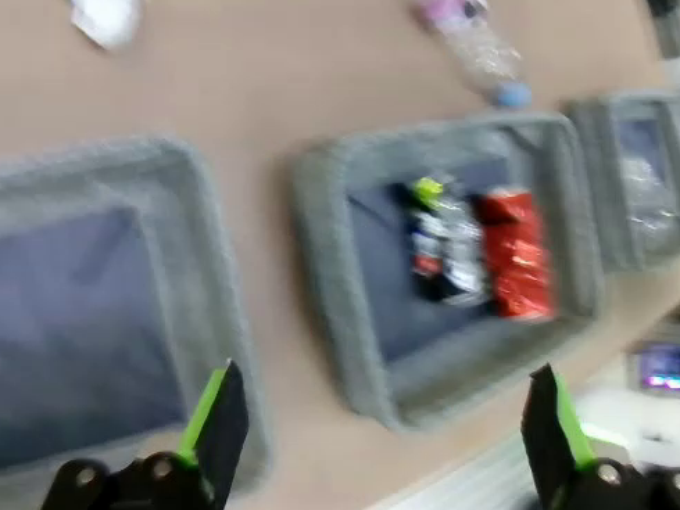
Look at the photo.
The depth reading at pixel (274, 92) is 15.5 in.
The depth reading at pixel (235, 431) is 5.0 in.
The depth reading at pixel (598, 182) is 21.1 in.
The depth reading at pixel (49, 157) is 9.7 in.
